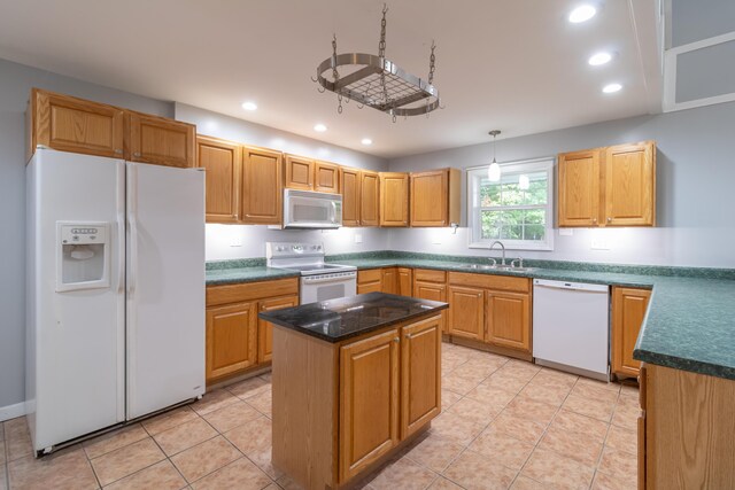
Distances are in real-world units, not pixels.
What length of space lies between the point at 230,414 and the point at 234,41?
102 inches

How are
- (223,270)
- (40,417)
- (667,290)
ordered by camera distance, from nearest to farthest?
(40,417)
(667,290)
(223,270)

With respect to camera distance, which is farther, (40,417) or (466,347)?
(466,347)

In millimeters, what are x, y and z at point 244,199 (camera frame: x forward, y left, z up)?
(3398, 1234, 459)

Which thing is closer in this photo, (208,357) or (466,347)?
(208,357)

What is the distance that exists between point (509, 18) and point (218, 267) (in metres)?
3.19

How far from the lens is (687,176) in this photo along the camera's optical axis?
312 cm

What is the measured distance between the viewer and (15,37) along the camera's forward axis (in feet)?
6.89

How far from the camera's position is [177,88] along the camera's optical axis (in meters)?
2.84

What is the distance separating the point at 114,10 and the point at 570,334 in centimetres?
418

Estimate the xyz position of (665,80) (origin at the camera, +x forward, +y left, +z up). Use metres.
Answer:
(2.78, -2.43, 1.34)

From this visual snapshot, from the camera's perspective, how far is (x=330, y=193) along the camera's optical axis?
13.8 feet

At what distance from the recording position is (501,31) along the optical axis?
201 cm

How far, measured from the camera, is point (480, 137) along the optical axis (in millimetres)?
4262

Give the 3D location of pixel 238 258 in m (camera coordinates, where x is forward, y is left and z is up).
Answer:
(3.66, 1.39, -0.15)

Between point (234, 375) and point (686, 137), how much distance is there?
4664mm

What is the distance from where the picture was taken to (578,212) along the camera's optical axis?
3.49 metres

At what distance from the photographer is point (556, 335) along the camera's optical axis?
131 inches

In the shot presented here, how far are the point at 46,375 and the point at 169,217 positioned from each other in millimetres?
1181

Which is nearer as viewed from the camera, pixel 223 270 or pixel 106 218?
pixel 106 218

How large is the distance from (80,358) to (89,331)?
0.56 feet

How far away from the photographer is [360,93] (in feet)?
5.64

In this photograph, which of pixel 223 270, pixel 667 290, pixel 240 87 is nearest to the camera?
pixel 667 290
